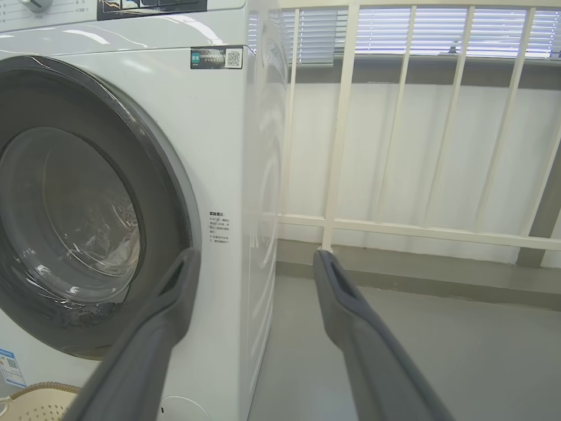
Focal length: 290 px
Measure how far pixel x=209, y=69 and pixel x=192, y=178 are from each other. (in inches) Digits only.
5.2
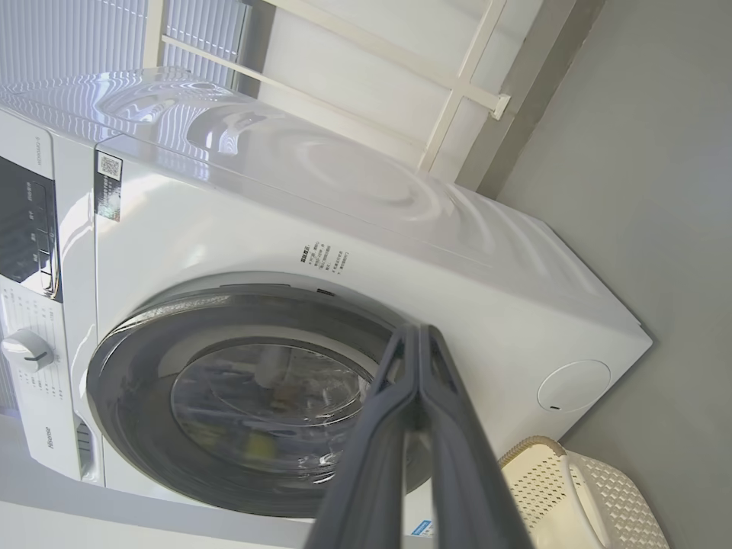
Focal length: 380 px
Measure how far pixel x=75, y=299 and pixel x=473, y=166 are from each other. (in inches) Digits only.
39.6
